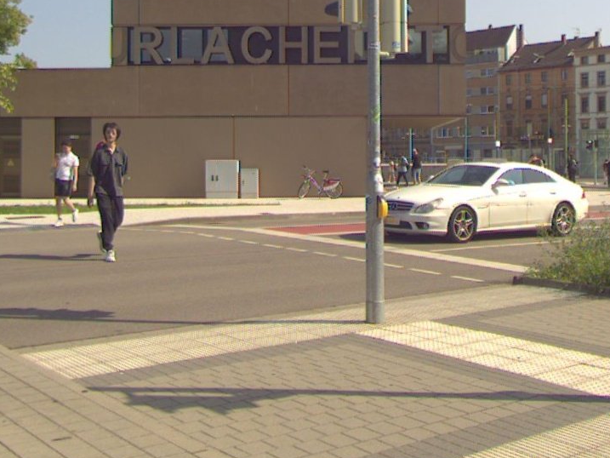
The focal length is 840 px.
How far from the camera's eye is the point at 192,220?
18000 millimetres

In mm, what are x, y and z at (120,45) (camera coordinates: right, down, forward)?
(-6698, -6392, 30090)

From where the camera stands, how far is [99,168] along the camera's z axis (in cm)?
1177

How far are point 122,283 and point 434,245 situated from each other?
5582mm

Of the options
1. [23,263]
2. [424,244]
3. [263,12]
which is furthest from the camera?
[263,12]

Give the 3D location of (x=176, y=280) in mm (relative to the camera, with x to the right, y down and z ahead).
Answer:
(-1425, 537, 9450)

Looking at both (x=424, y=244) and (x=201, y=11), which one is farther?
(x=201, y=11)

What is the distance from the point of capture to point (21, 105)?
30331mm

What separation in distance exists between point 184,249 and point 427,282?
403cm

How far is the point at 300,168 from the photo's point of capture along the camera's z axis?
30047mm

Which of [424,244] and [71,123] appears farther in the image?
[71,123]

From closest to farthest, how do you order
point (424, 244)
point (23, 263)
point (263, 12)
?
point (23, 263)
point (424, 244)
point (263, 12)

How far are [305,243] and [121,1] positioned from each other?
1962cm

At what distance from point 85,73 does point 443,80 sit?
1295cm

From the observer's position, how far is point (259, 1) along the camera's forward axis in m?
29.8

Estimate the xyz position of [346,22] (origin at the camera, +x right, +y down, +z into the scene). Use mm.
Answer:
(374, -1775, 7363)

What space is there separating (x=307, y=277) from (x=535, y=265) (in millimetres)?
2714

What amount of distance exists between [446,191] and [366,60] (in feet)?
24.6

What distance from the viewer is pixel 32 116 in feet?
99.6

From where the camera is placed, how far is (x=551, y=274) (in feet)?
31.5

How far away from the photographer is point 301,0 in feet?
97.6

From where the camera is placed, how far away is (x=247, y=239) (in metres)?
13.8

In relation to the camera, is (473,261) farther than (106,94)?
No
